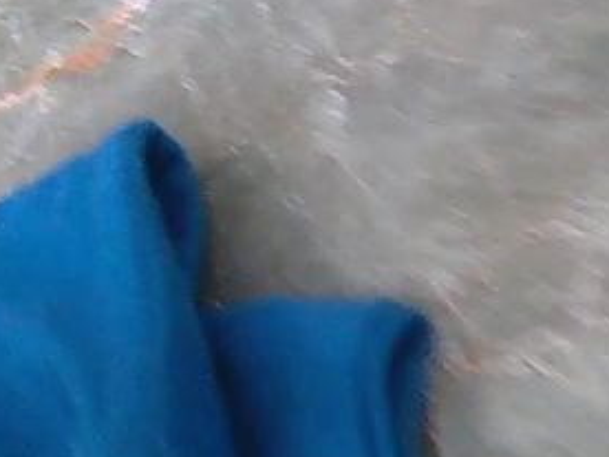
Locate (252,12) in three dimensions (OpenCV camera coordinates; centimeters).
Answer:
(-1.0, -4.5, 18.9)

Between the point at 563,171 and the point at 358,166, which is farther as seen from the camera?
the point at 358,166

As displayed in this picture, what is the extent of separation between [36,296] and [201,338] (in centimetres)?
3.3

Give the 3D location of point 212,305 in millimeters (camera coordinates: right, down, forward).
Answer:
(-18, 16, 184)

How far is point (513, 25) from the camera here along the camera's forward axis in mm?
152

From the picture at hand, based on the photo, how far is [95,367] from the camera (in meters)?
0.161

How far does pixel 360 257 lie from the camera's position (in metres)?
0.168

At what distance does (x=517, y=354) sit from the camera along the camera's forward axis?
0.147m

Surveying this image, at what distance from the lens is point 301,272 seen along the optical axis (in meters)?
0.176

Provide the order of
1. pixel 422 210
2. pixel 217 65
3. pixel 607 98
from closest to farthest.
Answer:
pixel 607 98 < pixel 422 210 < pixel 217 65

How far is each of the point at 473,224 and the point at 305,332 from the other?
3.6 centimetres

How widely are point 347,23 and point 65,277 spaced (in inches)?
2.87

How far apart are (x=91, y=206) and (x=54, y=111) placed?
0.191ft

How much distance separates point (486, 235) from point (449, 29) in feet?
0.128

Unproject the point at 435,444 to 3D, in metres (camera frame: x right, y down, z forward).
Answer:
(0.024, 0.040, 0.155)

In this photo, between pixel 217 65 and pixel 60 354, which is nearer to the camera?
pixel 60 354

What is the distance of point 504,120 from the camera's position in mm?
152

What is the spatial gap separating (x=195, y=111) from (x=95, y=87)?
0.106 ft

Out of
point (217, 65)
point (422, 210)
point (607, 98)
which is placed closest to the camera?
point (607, 98)

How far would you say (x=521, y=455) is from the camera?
145 mm

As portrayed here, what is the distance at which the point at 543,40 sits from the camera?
0.148m

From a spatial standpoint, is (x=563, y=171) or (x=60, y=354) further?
(x=60, y=354)

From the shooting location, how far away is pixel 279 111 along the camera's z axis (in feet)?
0.599
